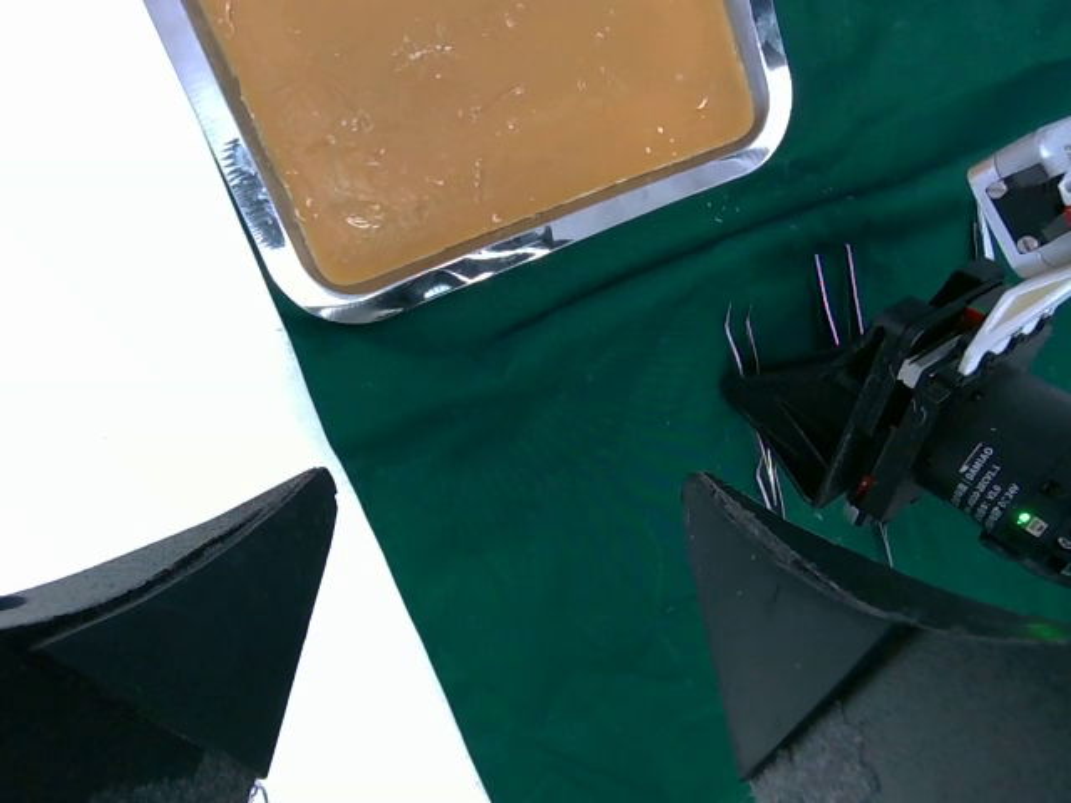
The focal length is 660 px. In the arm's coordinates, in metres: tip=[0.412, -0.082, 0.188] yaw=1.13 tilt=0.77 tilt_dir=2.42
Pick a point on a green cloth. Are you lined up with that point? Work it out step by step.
Green cloth: pixel (519, 425)
Spot straight below the gripper: (437, 394)
Gap right in the image ≈ 0.040 m
Gap up in the image ≈ -0.017 m
Image right, in the arm's axes = (cos(yaw), sin(yaw)) = (cos(1.13), sin(1.13)) = (0.427, 0.904)
Image up, in the arm's axes = (-sin(yaw), cos(yaw)) = (-0.904, 0.427)
Move = gap right × image right + gap up × image up = 0.040 × (0.427, 0.904) + (-0.017) × (-0.904, 0.427) = (0.032, 0.029) m
New position = tip + move = (0.412, -0.082) + (0.032, 0.029) = (0.444, -0.053) m
Length of the move = √(0.032² + 0.029²) = 0.043 m
Lined up (within 0.02 m)? 0.043 ≥ 0.02, so no
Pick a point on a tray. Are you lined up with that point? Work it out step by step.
Tray: pixel (365, 301)
Spot straight below the gripper: (437, 394)
Gap right in the image ≈ -0.029 m
Gap up in the image ≈ 0.041 m
Image right, in the arm's axes = (cos(yaw), sin(yaw)) = (cos(1.13), sin(1.13)) = (0.427, 0.904)
Image up, in the arm's axes = (-sin(yaw), cos(yaw)) = (-0.904, 0.427)
Move = gap right × image right + gap up × image up = -0.029 × (0.427, 0.904) + 0.041 × (-0.904, 0.427) = (-0.049, -0.009) m
New position = tip + move = (0.412, -0.082) + (-0.049, -0.009) = (0.363, -0.091) m
Length of the move = √((-0.049)² + (-0.009)²) = 0.050 m
Lined up (within 0.02 m)? 0.050 ≥ 0.02, so no
